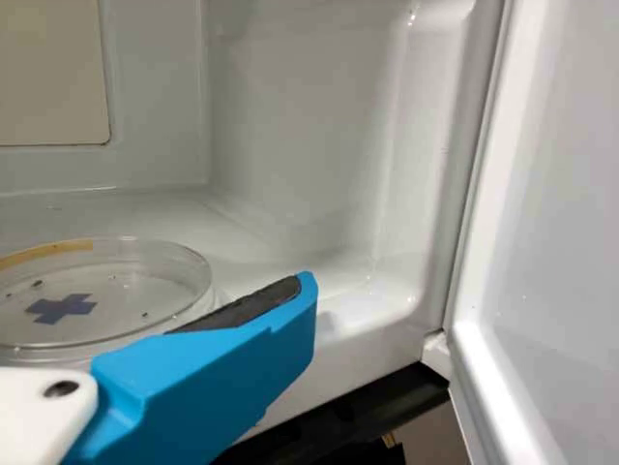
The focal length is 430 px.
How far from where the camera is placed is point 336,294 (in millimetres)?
216

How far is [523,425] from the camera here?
125 mm

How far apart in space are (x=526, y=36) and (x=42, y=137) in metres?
0.319

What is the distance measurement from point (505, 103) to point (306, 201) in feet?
0.467

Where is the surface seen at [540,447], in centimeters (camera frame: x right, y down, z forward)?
(6.2, 5.8, 11.8)

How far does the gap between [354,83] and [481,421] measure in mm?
161

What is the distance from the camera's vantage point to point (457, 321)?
0.176 m

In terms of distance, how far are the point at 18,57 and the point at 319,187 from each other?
225 millimetres

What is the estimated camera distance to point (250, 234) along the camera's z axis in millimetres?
302

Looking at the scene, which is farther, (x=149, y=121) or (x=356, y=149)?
(x=149, y=121)

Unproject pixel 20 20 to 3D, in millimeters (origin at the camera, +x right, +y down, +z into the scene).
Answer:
(-192, -140, 288)

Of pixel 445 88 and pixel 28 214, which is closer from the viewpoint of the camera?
pixel 445 88

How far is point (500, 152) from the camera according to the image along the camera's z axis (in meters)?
0.153

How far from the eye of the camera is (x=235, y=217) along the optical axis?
0.331 meters

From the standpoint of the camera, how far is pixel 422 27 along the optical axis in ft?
0.602

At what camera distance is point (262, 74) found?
29.2 centimetres

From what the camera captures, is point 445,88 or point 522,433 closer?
point 522,433
